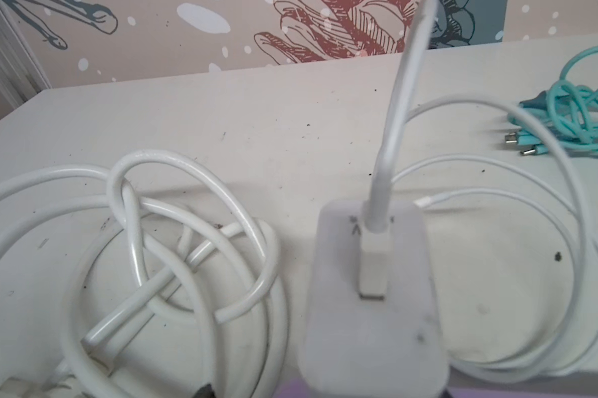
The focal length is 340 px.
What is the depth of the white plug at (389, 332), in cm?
6.7
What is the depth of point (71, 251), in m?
0.219
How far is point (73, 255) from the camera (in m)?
0.217
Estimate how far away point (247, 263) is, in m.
0.194
